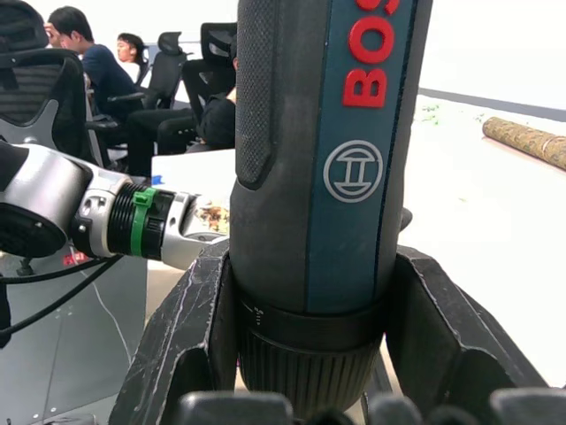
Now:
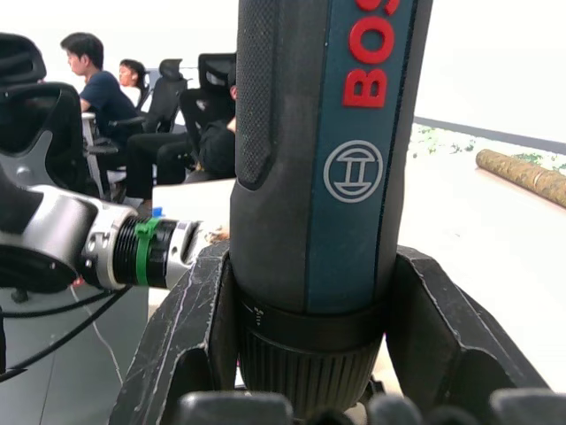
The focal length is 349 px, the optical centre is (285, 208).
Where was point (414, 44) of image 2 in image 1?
on the gripper
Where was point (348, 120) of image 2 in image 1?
on the gripper
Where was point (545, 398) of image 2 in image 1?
on the gripper
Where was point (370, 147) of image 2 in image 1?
on the gripper
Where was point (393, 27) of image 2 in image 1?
on the gripper
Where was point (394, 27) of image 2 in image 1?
on the gripper
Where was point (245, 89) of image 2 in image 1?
on the gripper
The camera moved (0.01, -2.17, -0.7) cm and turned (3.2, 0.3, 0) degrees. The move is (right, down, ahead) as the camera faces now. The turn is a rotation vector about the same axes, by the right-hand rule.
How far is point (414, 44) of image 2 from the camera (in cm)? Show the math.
Match in image 1: it moves with the camera, so can't triangulate
Depth by eye: about 6.0 cm
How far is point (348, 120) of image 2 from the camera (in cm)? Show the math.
Match in image 1: it moves with the camera, so can't triangulate
Depth by eye: about 5.9 cm
